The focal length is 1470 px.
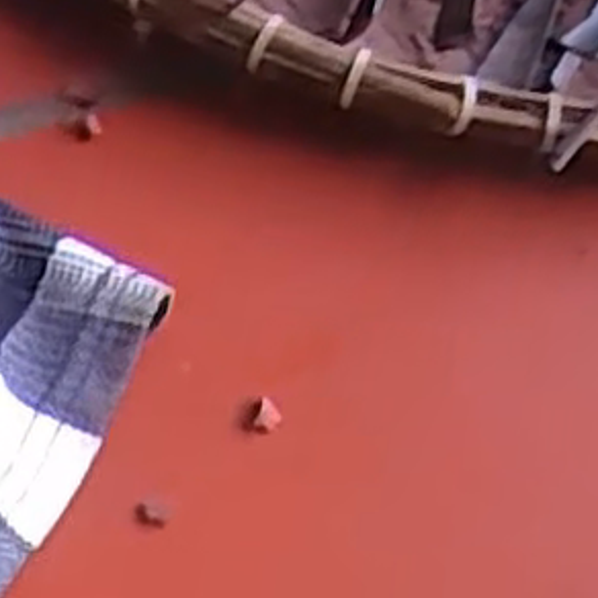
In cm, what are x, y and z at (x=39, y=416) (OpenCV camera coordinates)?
(-5.8, 2.6, 33.2)

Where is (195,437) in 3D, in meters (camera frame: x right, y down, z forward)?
(-0.024, 0.033, 0.350)

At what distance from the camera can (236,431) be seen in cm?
35.2

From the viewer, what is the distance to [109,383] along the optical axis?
339 millimetres

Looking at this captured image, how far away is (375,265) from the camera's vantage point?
0.366m

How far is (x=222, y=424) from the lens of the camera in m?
0.353

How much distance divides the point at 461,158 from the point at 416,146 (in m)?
0.012

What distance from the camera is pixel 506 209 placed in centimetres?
36.7

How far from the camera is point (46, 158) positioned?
384mm

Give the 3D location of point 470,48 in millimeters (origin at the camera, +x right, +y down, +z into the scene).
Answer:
(45, -66, 385)

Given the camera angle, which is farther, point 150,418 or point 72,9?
point 72,9

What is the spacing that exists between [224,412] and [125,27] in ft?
0.353

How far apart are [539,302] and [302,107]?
0.255 feet

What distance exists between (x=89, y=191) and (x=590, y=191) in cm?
12.8

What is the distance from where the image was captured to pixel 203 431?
351 millimetres

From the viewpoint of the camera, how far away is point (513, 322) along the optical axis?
358 mm

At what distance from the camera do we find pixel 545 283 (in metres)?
0.361

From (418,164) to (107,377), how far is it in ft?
0.315
